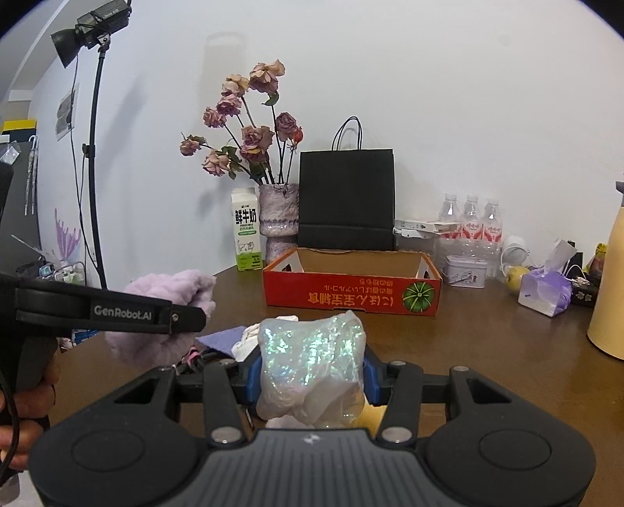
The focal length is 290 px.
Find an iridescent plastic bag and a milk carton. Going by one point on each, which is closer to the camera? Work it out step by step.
Iridescent plastic bag: at (311, 379), depth ≈ 10.8 cm
Milk carton: at (245, 213), depth ≈ 76.8 cm
Compare the depths: 10.8 < 76.8
Closer to the camera: iridescent plastic bag
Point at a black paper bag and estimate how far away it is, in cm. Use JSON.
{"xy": [345, 189], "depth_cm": 70.4}
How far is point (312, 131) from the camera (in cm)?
78.8
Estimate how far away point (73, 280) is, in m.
1.260
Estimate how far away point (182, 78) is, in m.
0.868
